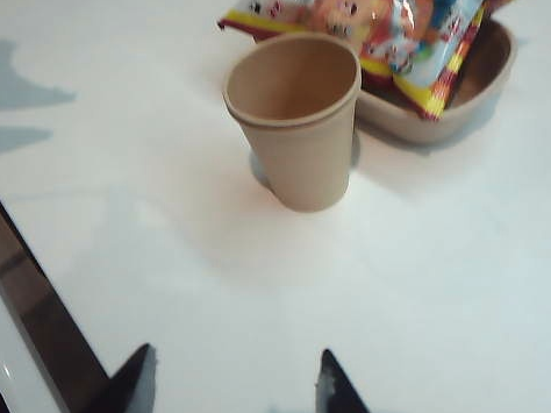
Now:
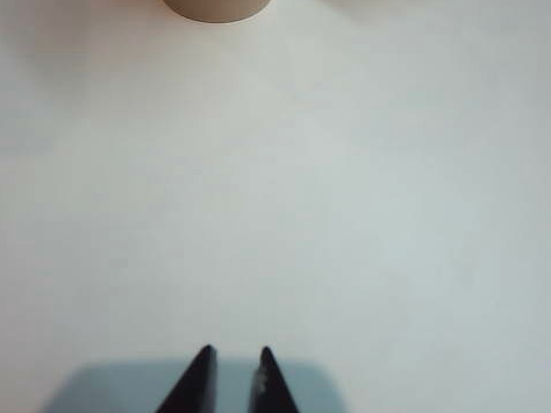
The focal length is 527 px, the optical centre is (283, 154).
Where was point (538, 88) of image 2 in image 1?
[537, 246]
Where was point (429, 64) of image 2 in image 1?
[458, 232]
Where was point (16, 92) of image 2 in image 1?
[199, 278]
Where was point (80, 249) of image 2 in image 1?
[252, 384]
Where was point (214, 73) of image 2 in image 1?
[315, 253]
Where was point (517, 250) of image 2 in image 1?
[519, 374]
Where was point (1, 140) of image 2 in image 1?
[197, 313]
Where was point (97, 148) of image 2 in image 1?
[251, 314]
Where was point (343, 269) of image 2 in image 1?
[407, 392]
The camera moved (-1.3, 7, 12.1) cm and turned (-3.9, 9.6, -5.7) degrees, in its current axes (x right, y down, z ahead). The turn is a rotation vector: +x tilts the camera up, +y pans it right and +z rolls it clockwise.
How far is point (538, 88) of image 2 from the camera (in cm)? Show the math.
Same point in image 1: (537, 246)
Lens distortion: small
Without the rotation = (537, 246) rotated by (3.9, -9.6, 5.7) degrees = (426, 224)
Shift in y = 224 - 88 = 136 px
Pixels from centre = 224 - 154 = 70 px
Depth = (focal length * move down - pixels from centre * move ahead) / shift = (527 * 7 - 70 * 12.1) / 136 = (3689 - 847) / 136 = 2842 / 136 = 20.9 cm
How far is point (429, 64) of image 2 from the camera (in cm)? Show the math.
Same point in image 1: (458, 232)
Lens distortion: small
Without the rotation = (458, 232) rotated by (3.9, -9.6, 5.7) degrees = (357, 205)
Shift in y = 205 - 64 = 141 px
Pixels from centre = 205 - 154 = 51 px
Depth = (focal length * move down - pixels from centre * move ahead) / shift = (527 * 7 - 51 * 12.1) / 141 = (3689 - 617.1) / 141 = 3071.9 / 141 = 21.8 cm
